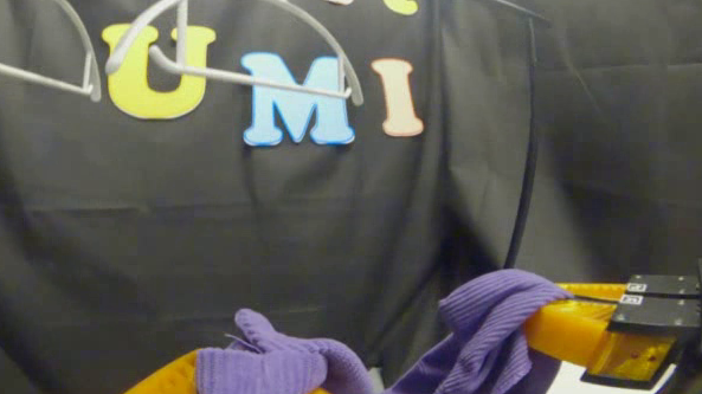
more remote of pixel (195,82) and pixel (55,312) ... pixel (195,82)
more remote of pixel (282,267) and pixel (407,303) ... pixel (407,303)
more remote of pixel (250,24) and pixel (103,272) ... pixel (250,24)
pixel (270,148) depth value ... 106.5 cm
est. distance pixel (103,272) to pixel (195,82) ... 65.6 cm
